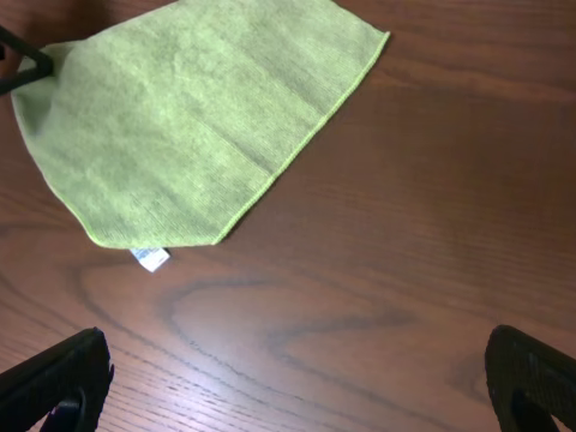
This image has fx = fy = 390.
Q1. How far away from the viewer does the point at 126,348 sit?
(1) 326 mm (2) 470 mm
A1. (1)

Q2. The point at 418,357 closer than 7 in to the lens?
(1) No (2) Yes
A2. (1)

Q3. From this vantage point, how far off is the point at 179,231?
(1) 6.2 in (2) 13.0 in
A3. (2)

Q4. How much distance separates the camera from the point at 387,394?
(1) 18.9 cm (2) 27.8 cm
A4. (2)

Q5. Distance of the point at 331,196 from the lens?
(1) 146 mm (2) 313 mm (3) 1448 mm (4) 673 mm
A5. (2)

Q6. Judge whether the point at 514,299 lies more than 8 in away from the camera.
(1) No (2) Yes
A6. (2)

